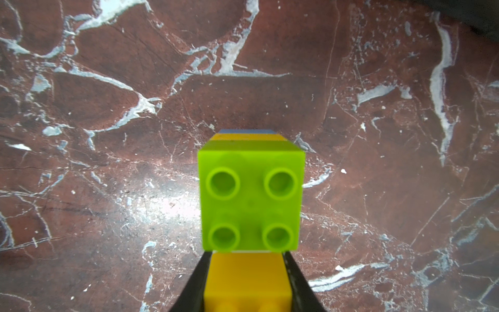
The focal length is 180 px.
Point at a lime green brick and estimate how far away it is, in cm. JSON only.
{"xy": [250, 172], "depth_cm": 6.3}
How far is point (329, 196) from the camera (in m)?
0.166
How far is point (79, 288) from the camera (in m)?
0.165
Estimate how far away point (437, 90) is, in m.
0.152
